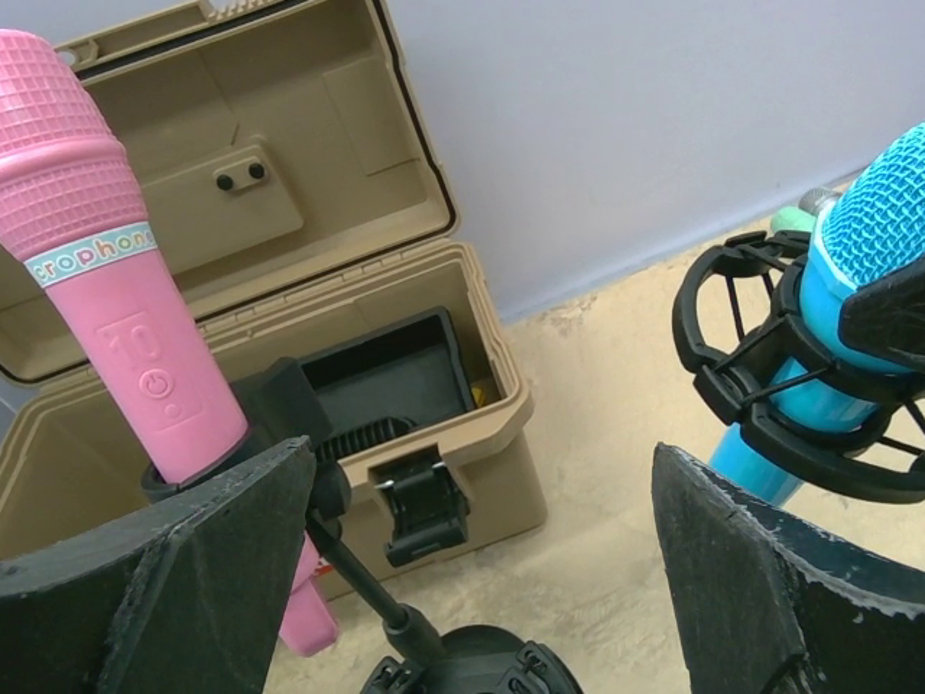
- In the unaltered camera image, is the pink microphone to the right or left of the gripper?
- left
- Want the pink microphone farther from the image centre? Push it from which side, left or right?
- right
